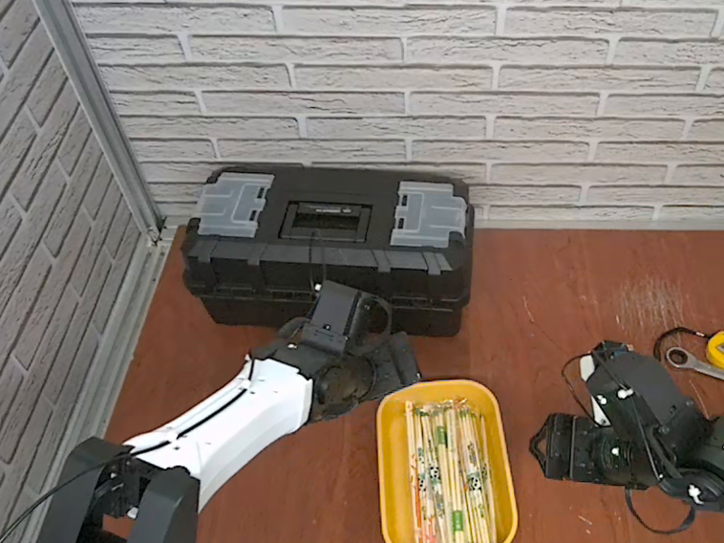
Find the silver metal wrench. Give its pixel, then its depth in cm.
(679, 357), 105.3 cm
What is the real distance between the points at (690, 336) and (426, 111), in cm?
54.5
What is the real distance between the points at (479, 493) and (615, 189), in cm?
60.3
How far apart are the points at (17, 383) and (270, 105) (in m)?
0.532
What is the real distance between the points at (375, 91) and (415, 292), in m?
0.330
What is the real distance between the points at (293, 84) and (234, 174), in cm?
16.5
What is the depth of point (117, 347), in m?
1.117
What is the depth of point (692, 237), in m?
1.220
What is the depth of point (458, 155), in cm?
116.2
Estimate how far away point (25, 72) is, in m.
0.897
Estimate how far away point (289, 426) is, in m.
0.623
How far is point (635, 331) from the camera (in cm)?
109.2
